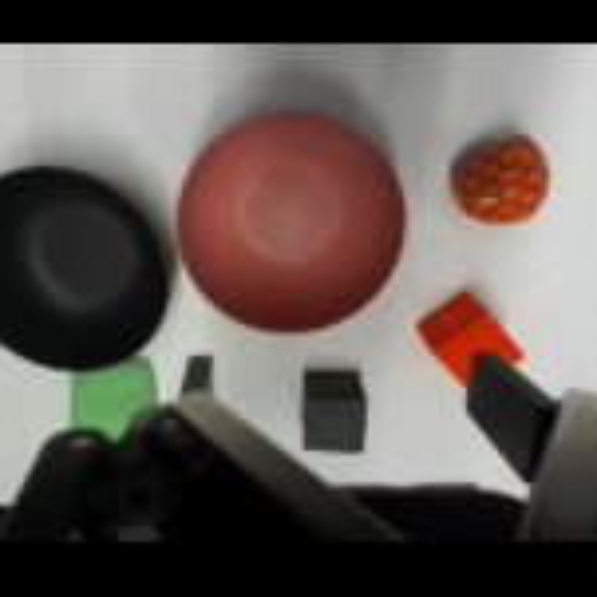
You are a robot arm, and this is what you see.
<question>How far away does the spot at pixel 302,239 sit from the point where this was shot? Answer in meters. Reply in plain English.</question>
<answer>The camera is separated from the spot at pixel 302,239 by 0.43 m.</answer>
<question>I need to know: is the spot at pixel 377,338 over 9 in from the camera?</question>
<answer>Yes.</answer>
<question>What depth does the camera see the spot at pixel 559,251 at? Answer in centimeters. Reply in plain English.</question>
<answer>The distance from the camera to the spot at pixel 559,251 is 44 cm.</answer>
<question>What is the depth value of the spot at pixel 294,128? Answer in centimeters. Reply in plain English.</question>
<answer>The camera is separated from the spot at pixel 294,128 by 37 cm.</answer>
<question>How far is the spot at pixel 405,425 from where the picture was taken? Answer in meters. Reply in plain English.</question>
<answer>The spot at pixel 405,425 lies at roughly 0.50 m from the camera.</answer>
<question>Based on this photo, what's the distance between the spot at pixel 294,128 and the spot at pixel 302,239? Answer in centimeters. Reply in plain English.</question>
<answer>Measured in 3D, the distance from the spot at pixel 294,128 to the spot at pixel 302,239 is 10 cm.</answer>
